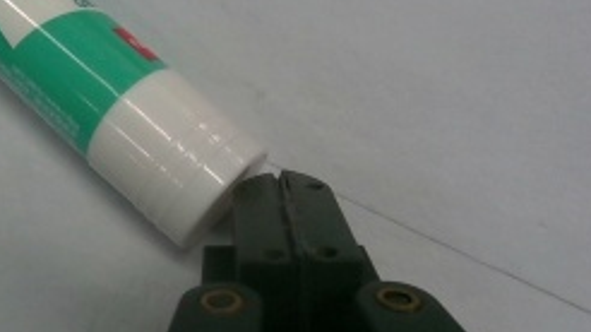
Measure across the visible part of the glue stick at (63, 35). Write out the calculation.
True size ≈ 2.5 cm
Opposite edges: (14, 88), (93, 3)
Size in the image = √((93 − 14)² + (88 − 3)²) = 116 px
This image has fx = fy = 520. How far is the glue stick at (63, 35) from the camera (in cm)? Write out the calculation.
Distance from the camera = focal length × true size ÷ size in the image = 520 × 2.5 ÷ 116 = 11.2 cm
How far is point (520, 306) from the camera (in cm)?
11.4
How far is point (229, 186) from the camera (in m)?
0.097
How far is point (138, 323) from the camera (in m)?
0.115
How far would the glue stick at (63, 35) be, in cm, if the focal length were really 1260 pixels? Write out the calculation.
Distance from the camera = focal length × true size ÷ size in the image = 1260 × 2.5 ÷ 116 = 27.2 cm
